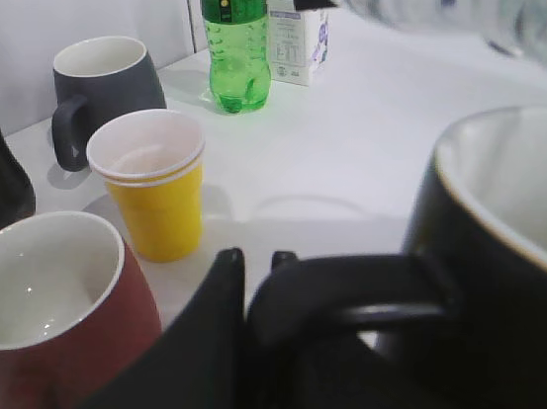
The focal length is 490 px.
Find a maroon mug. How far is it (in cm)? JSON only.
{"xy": [39, 314], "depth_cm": 25.5}
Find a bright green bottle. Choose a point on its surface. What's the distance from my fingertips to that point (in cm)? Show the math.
Where the fingertips would meet: at (254, 283), depth ≈ 12.0 cm
Bright green bottle: at (236, 29), depth ≈ 43.0 cm
Forward = object depth − fingertip depth = 43.0 − 12.0 = 31.0 cm
Right of the fingertips ≈ -1.0 cm
Down from the fingertips ≈ -14.4 cm
Total distance = √(forward² + right² + down²) = √(31.0² + (-1.0)² + (-14.4)²) = 34.2 cm
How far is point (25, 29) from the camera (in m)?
0.446
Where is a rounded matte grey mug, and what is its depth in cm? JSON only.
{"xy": [105, 94], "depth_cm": 38.2}
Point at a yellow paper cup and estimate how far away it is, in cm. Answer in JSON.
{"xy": [151, 187], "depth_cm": 27.8}
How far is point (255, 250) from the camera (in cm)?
33.0
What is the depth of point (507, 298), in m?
0.065
